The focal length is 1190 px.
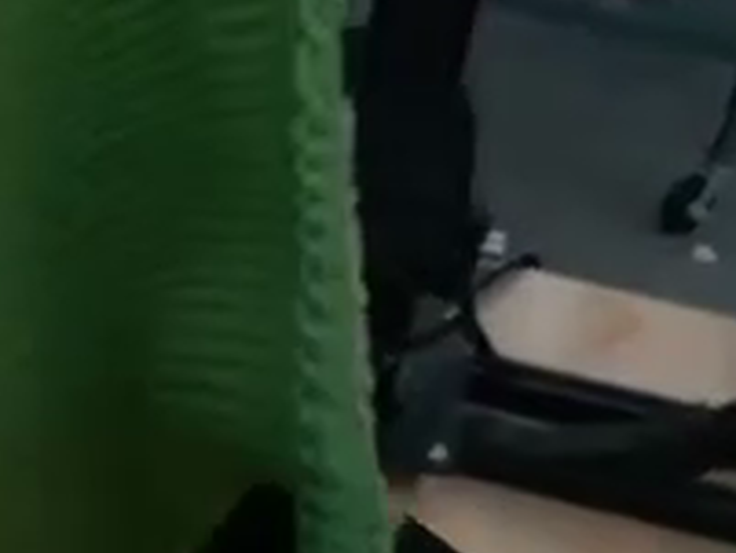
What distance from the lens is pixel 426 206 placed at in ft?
1.592

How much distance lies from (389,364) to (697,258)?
1.885m

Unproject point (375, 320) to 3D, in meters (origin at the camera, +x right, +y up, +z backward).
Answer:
(0.002, -0.020, -0.542)

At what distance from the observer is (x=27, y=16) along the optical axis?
0.120 metres

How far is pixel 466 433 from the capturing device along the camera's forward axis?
0.570m

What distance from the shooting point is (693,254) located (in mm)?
2344

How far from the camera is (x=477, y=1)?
18.31 inches

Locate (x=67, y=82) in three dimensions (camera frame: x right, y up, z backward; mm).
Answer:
(-31, 20, -121)

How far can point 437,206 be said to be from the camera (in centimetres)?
48.7

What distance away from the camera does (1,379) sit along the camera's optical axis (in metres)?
0.128

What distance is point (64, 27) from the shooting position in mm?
120

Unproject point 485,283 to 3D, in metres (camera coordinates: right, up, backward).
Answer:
(0.065, -0.005, -0.697)

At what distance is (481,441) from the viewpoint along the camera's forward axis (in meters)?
0.571
